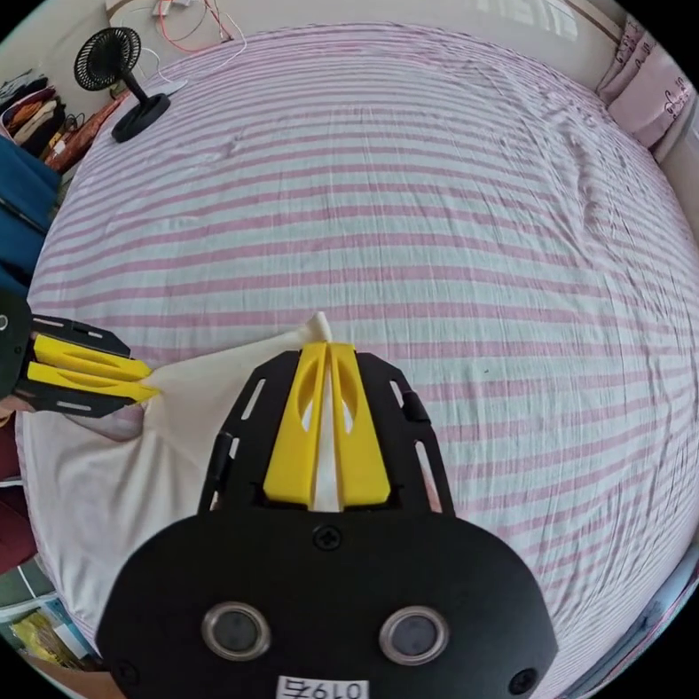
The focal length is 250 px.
From where the picture was taken, point (458, 164) is about 24.4 centimeters away.
The camera sees point (200, 326) at a depth of 21.5 centimeters.
Measured in 3D, the distance from point (200, 326) to point (339, 261) is 15.0 centimeters.
